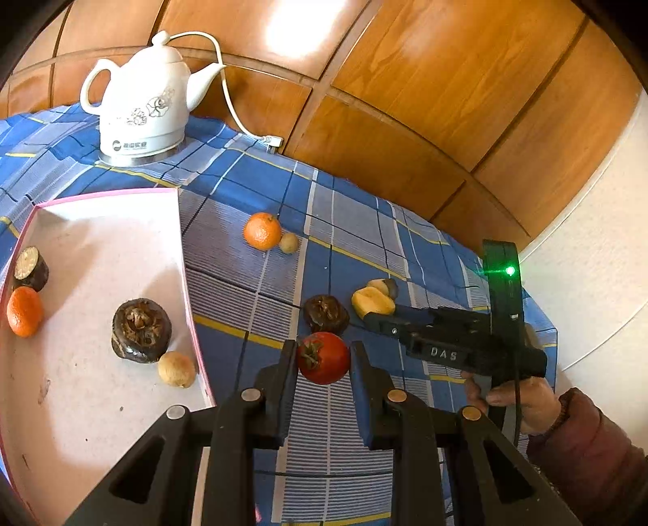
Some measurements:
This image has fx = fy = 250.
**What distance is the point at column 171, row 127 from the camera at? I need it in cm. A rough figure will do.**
25 centimeters

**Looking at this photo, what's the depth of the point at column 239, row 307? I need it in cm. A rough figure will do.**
22 centimeters

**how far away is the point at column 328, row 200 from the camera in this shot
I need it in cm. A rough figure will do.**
40 centimeters

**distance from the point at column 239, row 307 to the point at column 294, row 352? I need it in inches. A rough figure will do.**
5 inches

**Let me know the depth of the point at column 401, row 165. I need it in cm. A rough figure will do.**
47 centimeters

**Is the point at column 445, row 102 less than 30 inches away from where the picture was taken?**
yes

